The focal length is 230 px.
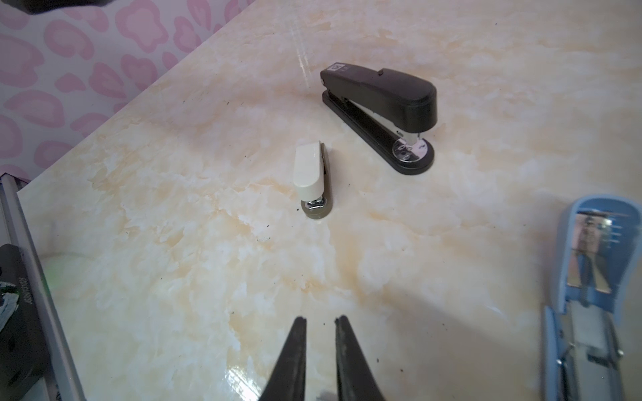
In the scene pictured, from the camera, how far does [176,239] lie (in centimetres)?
22.6

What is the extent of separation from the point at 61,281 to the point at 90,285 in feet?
0.15

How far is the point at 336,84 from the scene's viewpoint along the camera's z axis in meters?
0.23

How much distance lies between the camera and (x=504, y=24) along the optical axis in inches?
10.41

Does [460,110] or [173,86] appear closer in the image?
[460,110]

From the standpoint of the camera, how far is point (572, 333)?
11.0 centimetres

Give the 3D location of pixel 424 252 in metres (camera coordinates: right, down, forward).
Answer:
(0.076, 0.035, 0.162)

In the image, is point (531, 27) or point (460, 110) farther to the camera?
point (531, 27)

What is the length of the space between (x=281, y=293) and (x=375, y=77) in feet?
0.59

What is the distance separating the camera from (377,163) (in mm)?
211

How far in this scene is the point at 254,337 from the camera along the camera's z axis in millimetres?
162

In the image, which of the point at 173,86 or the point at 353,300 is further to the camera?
the point at 173,86

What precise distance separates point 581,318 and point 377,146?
0.16 m

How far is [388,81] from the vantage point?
0.570 feet

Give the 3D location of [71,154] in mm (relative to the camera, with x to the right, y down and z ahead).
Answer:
(-412, -72, 371)

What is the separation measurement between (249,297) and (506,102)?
0.918ft

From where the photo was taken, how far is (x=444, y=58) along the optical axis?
10.25 inches
